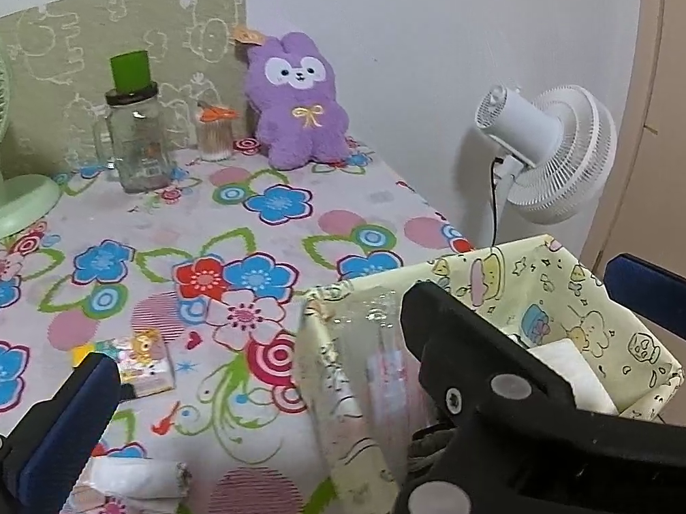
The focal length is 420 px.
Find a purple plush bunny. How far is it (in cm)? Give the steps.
Pixel: (288, 82)
Opposite edges: (259, 111), (335, 92)
Size in the image = sqrt((335 - 259)^2 + (111 - 92)^2) = 78 px
Physical size ≈ 11.5 cm
Depth = focal length * physical size / size in the image = 420 * 11.5 / 78 = 61.9 cm
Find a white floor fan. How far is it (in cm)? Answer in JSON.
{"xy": [557, 141], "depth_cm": 64.2}
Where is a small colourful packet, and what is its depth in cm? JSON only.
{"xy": [141, 356], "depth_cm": 28.9}
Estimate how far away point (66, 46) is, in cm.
53.0
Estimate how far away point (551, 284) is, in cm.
26.3
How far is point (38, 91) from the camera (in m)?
0.551
